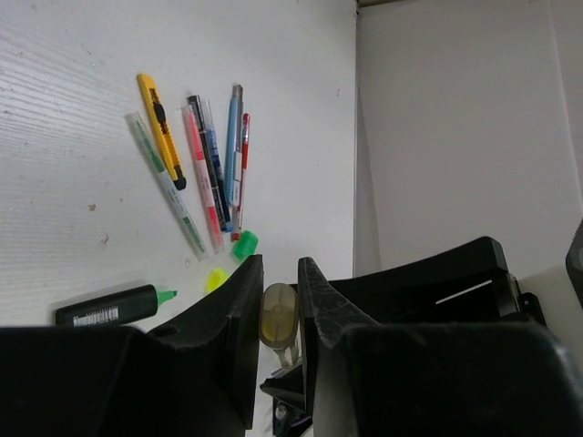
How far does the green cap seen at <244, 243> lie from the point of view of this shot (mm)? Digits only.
414

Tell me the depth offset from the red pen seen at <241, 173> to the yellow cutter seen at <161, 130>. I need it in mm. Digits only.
-99

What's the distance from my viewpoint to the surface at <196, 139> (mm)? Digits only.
350

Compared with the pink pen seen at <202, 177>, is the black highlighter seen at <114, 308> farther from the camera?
No

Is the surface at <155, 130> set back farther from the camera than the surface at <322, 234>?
No

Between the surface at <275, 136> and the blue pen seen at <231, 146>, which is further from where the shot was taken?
surface at <275, 136>

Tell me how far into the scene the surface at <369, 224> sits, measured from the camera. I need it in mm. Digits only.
834

